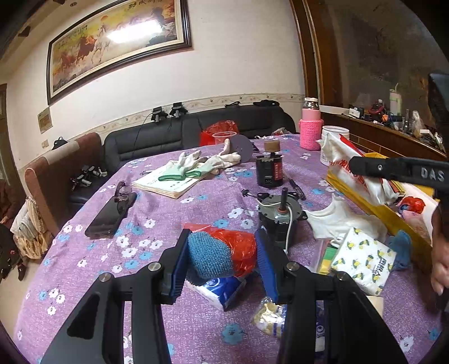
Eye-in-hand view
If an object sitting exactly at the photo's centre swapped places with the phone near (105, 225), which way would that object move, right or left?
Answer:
Left.
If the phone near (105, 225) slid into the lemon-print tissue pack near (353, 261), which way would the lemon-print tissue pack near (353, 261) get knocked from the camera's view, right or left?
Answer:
Right.
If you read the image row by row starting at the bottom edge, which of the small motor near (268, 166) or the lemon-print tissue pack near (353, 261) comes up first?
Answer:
The lemon-print tissue pack.
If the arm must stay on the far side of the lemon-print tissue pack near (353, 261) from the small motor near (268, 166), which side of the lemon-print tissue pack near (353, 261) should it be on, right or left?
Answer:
Right.
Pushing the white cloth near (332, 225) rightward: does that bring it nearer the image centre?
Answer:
No.
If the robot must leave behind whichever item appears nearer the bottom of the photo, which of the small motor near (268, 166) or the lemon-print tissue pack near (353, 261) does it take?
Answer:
The small motor.
